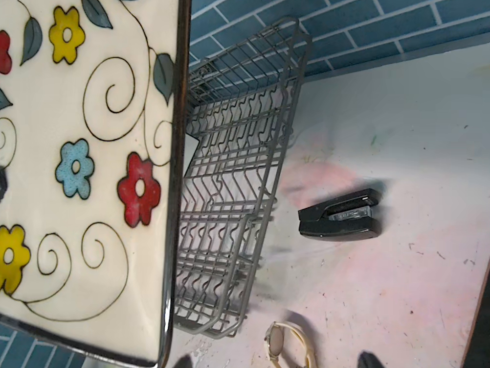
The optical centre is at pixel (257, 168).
xyz of the black stapler relative to the camera, in millimetres, axes x forward, y left, z up. [387, -85, -46]
